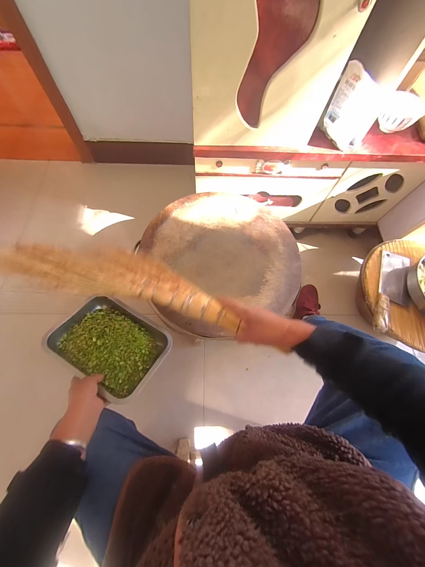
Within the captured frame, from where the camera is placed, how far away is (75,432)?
0.337 meters

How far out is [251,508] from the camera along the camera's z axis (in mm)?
185

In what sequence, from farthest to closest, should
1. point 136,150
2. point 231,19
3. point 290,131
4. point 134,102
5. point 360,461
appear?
1. point 136,150
2. point 134,102
3. point 290,131
4. point 231,19
5. point 360,461

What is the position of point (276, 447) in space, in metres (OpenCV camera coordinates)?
(0.099, 0.252, 0.330)

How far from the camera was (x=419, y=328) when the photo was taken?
666 millimetres

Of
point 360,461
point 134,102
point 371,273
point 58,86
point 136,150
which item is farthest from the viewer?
point 136,150

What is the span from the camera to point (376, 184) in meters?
0.741

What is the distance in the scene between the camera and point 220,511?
0.593ft

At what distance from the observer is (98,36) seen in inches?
30.00

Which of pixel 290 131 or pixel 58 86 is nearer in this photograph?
pixel 290 131

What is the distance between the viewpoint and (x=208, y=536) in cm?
16.4

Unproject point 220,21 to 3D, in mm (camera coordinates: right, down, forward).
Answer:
(14, -466, 382)

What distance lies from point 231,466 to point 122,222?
3.368 feet

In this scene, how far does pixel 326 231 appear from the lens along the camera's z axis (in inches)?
38.58

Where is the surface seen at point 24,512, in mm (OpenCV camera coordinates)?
(-222, 270, 253)

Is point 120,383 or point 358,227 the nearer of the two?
point 120,383

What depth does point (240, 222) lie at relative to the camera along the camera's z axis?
2.268 ft

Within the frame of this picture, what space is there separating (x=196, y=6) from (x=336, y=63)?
29.0cm

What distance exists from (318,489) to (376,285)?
708mm

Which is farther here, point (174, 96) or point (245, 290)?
point (174, 96)

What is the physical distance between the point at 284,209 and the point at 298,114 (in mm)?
338

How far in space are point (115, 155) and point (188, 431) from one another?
1302 mm

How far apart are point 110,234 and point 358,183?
1.033 meters
